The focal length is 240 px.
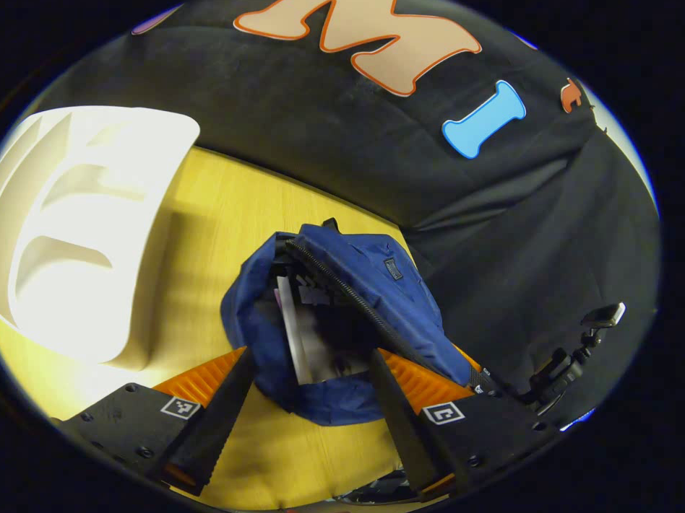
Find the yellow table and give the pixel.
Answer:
(216, 212)

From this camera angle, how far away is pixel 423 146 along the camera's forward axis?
43.9 cm

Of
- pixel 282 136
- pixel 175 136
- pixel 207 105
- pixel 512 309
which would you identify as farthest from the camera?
pixel 512 309

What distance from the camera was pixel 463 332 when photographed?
1.897ft

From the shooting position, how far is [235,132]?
0.35 meters

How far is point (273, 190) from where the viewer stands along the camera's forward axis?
1.595 feet

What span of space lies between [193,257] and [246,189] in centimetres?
21.0

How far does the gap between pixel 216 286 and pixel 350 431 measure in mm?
367

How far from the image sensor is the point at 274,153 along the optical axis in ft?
1.39

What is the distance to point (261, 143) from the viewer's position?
1.293 feet

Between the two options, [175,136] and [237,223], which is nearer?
[175,136]

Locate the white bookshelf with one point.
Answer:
(79, 227)

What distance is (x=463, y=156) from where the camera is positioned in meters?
0.46

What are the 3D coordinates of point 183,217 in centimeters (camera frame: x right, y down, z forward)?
(-25.9, -7.6, 31.2)

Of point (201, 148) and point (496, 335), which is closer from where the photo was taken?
point (201, 148)

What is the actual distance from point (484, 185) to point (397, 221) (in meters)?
0.31

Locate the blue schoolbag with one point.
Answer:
(360, 299)

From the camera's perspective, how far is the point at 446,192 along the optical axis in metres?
0.59

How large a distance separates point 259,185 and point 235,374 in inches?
18.02

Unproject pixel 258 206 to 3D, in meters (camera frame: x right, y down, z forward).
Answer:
(-0.168, -0.116, 0.436)
